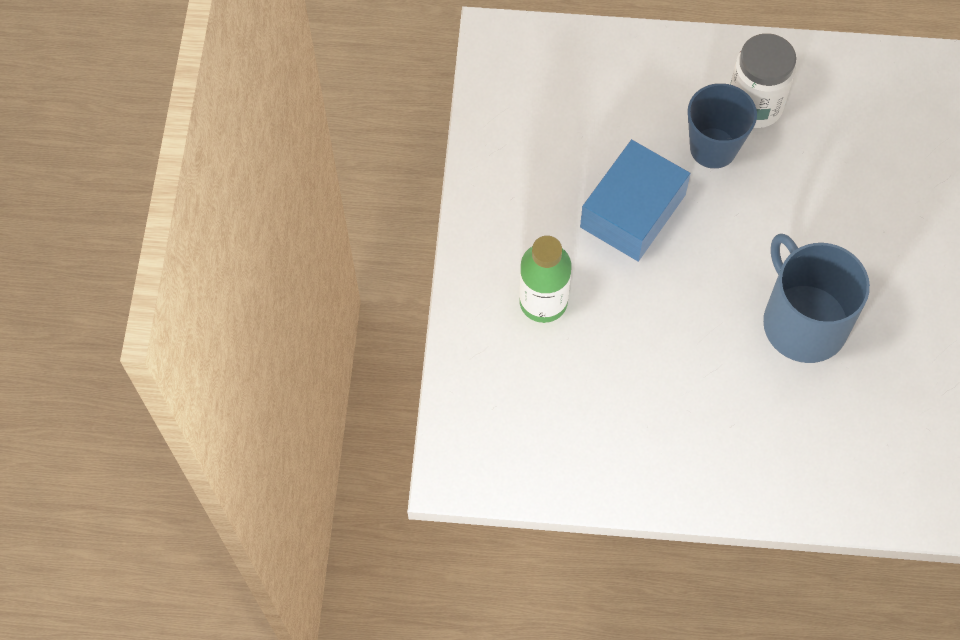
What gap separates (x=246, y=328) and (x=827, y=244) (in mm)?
610

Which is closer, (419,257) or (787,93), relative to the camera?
(787,93)

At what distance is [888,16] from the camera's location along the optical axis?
9.549ft

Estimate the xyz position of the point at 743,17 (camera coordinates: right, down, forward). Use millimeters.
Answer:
(484, -556, 2912)

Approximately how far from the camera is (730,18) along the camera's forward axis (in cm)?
291.1

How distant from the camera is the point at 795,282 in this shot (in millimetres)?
1691

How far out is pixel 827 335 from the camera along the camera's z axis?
1.604 meters

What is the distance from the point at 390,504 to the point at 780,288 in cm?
109.8

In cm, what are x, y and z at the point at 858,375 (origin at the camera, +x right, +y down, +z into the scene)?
(39.7, 5.8, 166.5)

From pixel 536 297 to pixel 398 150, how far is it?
1.218 m

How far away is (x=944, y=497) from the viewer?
1.610m

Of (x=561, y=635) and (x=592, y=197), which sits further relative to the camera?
(x=561, y=635)

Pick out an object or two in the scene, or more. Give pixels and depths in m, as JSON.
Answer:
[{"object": "bottle", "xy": [545, 280], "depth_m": 1.606}, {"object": "mug", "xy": [817, 295], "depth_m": 1.698}]

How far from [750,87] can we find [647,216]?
0.184m

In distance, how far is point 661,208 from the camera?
1.688m

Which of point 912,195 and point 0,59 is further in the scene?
point 0,59

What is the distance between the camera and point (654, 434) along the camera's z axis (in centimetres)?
164.0

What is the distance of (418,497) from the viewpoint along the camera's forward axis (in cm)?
161.5
